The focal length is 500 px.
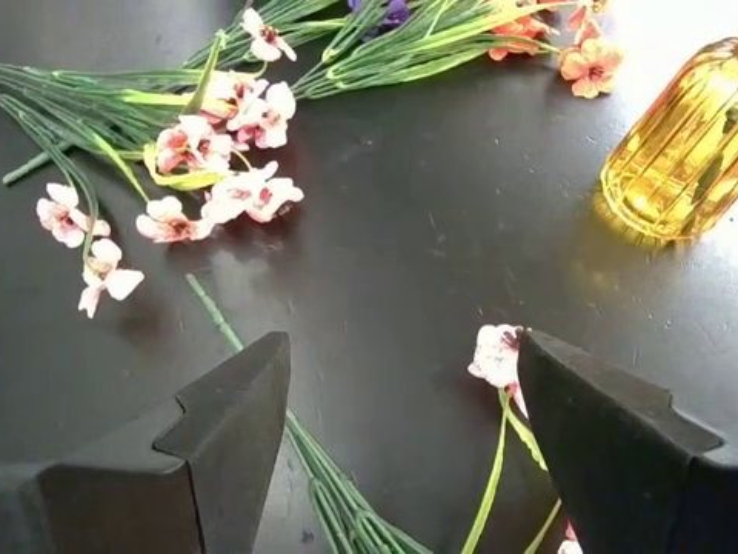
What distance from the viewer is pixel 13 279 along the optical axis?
0.886 feet

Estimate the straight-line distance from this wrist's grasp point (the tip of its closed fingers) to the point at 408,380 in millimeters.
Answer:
138

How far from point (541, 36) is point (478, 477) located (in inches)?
11.65

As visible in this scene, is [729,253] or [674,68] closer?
[729,253]

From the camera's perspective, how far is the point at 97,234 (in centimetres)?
27.5

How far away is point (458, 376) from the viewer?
244 mm

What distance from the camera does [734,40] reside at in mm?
206

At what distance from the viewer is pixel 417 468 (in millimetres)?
225

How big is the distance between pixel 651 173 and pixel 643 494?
0.223 meters

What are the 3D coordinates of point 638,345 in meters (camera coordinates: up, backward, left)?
(-0.034, -0.250, -0.136)

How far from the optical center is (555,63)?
340 millimetres

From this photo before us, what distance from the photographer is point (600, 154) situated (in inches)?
12.00

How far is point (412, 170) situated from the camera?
0.983 ft

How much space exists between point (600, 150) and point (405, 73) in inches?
5.26

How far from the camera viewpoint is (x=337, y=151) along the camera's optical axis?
0.307 metres

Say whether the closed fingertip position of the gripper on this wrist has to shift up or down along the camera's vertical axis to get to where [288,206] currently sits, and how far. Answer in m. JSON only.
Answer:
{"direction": "up", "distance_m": 0.057}

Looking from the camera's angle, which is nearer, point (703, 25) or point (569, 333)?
point (569, 333)

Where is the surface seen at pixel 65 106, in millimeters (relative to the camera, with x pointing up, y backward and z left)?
(109, -317, 196)

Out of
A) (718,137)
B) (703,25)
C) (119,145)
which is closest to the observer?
(718,137)

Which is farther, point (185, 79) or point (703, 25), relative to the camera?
point (703, 25)

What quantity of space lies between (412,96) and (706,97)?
170mm

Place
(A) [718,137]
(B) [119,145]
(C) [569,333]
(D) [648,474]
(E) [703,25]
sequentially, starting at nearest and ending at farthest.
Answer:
(D) [648,474], (A) [718,137], (C) [569,333], (B) [119,145], (E) [703,25]

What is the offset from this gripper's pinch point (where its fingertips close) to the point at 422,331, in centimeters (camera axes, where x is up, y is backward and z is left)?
(-1.0, -14.5, -1.7)

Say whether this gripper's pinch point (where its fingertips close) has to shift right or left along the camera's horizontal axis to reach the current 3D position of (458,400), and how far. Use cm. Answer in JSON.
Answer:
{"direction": "right", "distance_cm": 3.2}

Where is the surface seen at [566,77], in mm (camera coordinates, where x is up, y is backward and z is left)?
(133, -329, -132)

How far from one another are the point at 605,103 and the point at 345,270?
20.7 cm

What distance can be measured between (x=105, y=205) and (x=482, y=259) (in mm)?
220
